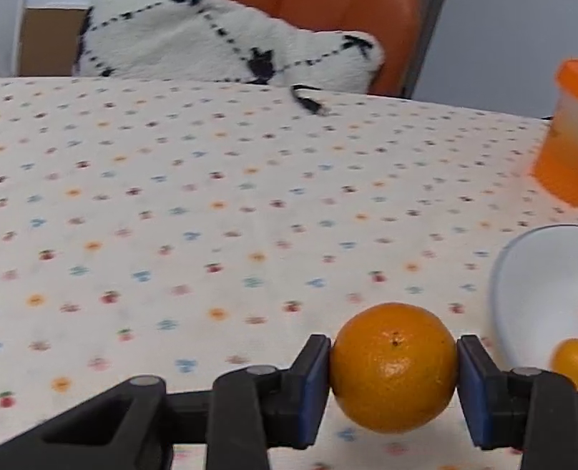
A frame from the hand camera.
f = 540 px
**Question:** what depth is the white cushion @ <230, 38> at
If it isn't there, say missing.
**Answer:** About 75.0cm from the camera.

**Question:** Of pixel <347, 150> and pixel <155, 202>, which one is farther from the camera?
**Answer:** I'd go with pixel <347, 150>.

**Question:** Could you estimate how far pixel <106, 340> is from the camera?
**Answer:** About 22.2cm.

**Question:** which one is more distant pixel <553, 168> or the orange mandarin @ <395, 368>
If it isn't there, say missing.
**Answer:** Looks like pixel <553, 168>.

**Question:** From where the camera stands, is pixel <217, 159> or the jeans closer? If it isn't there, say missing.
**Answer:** missing

